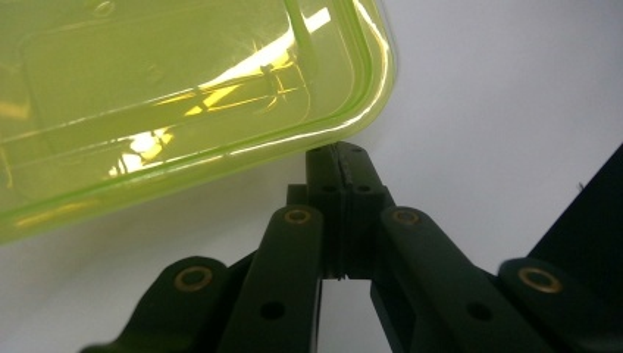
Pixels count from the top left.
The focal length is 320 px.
Between the point at (71, 134) and the point at (460, 133), which is nearer the lens?
the point at (71, 134)
Between the point at (334, 205) and the point at (509, 236), which is nearer the lens?
the point at (334, 205)
Between the point at (28, 109) and the point at (548, 137), which is nearer the lens?
the point at (28, 109)
